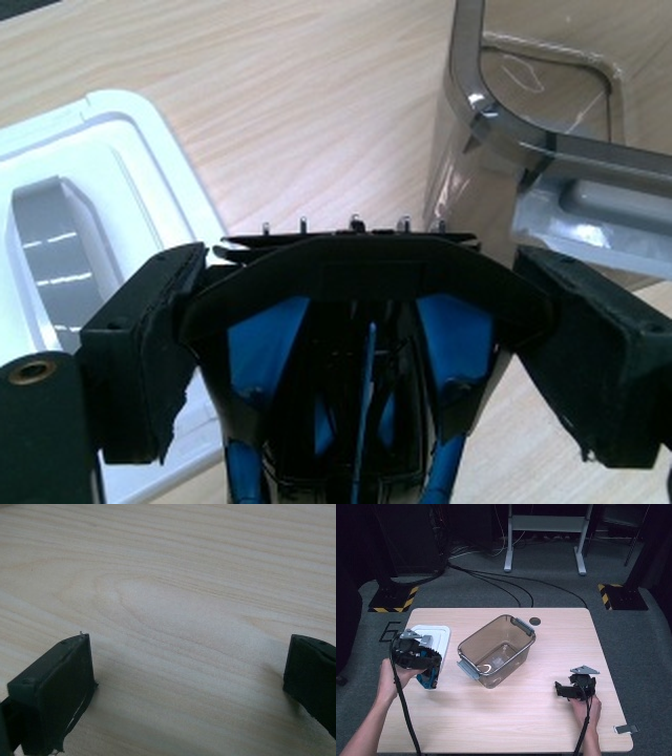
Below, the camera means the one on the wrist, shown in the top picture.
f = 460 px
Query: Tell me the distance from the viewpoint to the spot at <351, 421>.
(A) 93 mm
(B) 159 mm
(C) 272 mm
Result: (A) 93 mm
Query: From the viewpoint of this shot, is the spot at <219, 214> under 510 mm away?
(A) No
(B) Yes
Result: (B) Yes
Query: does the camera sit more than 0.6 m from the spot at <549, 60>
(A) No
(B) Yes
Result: (A) No
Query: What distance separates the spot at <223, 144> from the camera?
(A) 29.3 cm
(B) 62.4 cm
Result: (A) 29.3 cm
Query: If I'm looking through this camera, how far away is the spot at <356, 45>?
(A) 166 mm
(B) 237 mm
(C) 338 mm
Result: (C) 338 mm
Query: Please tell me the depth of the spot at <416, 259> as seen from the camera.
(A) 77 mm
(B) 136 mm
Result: (A) 77 mm
